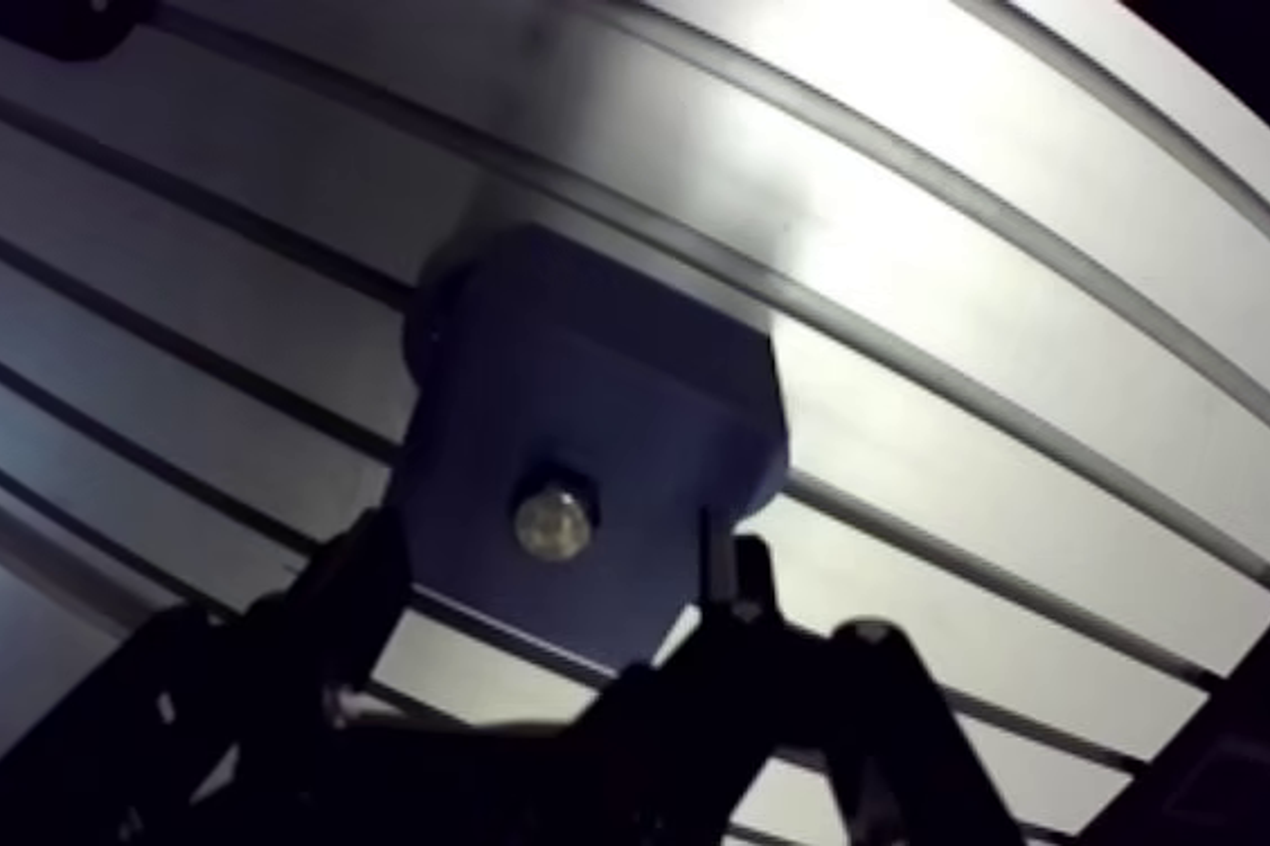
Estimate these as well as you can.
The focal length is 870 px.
### For my lab report, what is the width of the small shiny bolt at column 550, row 520 (cm)? Answer in JSON.
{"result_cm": 1.6}

### Need depth of the small shiny bolt at column 550, row 520 from the camera. [cm] Answer in JSON.
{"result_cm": 17.9}

